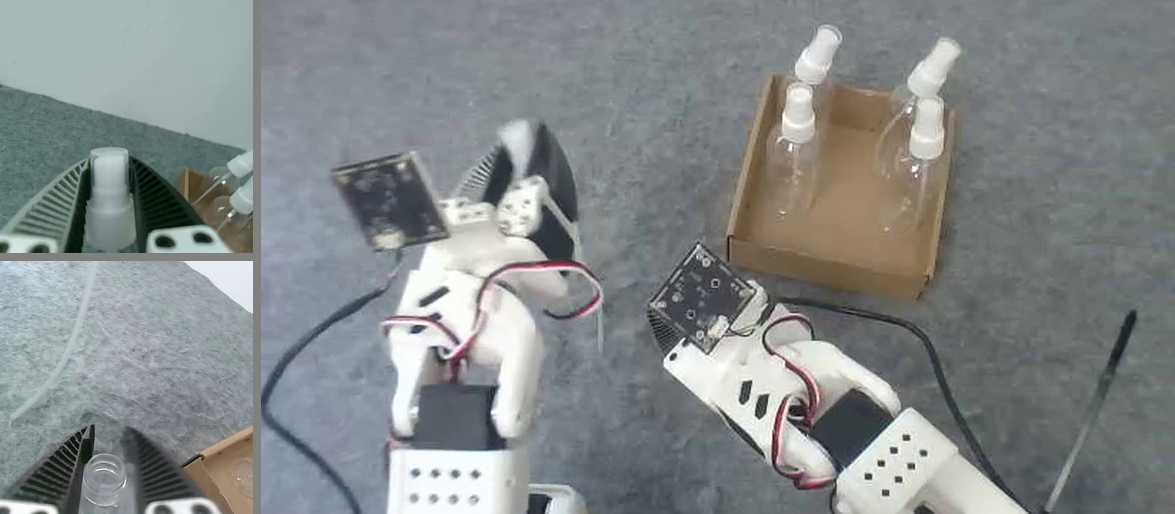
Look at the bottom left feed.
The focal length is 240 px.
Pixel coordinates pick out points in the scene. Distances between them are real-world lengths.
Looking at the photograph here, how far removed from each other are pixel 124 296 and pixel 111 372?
149 millimetres

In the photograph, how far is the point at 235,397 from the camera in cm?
29.5

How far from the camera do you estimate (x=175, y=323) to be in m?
0.351

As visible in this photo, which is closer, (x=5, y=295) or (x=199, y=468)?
(x=199, y=468)

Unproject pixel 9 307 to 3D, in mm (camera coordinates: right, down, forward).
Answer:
(-147, -101, 297)

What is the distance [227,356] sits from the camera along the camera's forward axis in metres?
0.336

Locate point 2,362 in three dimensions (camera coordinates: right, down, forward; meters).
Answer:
(-0.130, -0.026, 0.250)

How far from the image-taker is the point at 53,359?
26.6cm

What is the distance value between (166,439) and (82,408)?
91 mm

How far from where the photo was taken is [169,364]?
301 mm

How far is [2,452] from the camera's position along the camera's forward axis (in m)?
0.200

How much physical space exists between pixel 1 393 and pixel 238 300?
1.325 feet

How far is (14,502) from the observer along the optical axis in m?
0.072

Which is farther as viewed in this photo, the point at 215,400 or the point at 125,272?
the point at 125,272

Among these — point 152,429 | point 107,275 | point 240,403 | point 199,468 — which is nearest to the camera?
point 199,468

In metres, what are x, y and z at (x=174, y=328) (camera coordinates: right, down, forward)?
(0.069, -0.086, 0.345)

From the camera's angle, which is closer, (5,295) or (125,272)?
(5,295)

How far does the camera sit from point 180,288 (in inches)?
16.07

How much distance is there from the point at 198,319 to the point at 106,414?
226 millimetres

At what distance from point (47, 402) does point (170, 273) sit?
0.333 m

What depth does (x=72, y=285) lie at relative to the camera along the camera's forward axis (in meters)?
0.349

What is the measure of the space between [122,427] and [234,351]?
21.2cm

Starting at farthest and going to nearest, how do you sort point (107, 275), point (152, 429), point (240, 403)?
point (107, 275) > point (240, 403) > point (152, 429)
